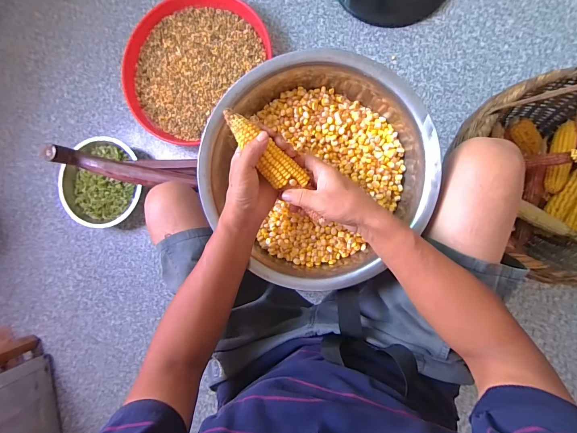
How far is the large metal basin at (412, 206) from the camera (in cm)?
47.5
